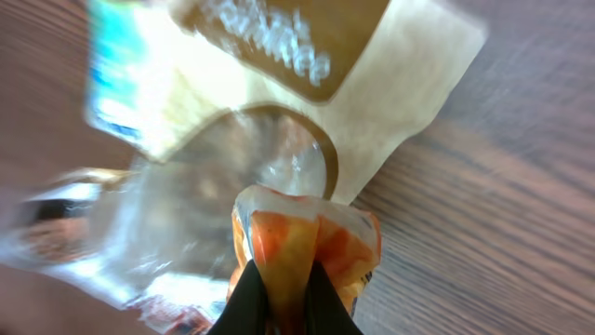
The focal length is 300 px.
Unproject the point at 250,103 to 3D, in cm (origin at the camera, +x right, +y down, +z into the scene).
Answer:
(-1.8, -2.6, 12.4)

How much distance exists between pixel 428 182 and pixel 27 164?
0.997ft

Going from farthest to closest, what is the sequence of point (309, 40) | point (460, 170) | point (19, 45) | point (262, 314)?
1. point (19, 45)
2. point (460, 170)
3. point (309, 40)
4. point (262, 314)

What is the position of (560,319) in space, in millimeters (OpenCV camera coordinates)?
(122, 70, 137)

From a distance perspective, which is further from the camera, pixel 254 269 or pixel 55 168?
pixel 55 168

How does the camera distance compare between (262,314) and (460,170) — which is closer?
(262,314)

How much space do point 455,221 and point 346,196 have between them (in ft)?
0.175

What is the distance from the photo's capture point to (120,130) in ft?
0.538

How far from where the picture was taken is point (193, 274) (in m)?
0.157

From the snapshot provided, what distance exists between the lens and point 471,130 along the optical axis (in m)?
0.135

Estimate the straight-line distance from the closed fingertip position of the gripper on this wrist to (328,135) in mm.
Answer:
69

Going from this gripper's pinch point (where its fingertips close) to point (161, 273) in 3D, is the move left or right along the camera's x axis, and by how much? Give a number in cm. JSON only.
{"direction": "left", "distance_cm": 7.0}

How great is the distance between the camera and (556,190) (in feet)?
0.422

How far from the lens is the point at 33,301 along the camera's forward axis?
284 mm

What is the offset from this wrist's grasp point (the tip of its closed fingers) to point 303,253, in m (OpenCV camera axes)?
(0.002, -0.012, -0.017)

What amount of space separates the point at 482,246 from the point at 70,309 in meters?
0.328

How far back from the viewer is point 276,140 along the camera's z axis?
0.462ft

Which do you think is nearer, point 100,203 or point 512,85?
point 512,85

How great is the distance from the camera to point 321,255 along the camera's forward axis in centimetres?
8.8

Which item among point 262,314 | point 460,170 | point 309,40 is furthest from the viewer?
point 460,170

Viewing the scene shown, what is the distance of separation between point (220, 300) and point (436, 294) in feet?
0.367

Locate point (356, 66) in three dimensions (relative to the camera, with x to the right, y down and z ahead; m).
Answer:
(0.025, -0.040, 0.122)

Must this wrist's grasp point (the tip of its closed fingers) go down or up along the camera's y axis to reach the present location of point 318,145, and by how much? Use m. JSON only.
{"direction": "up", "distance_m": 0.045}

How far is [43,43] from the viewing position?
215 mm

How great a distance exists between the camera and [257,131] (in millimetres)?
134

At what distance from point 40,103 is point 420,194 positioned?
0.275 m

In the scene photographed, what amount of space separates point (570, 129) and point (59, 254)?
0.245 metres
